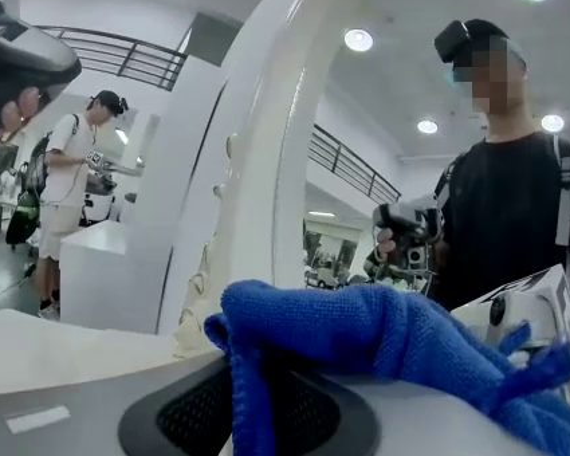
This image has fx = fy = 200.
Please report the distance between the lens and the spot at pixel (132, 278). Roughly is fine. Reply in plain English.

It's about 871 millimetres away.

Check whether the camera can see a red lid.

No.

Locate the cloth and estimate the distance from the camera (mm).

(403, 335), 74 millimetres

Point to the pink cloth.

I can't tell, because I don't see any pink cloth.

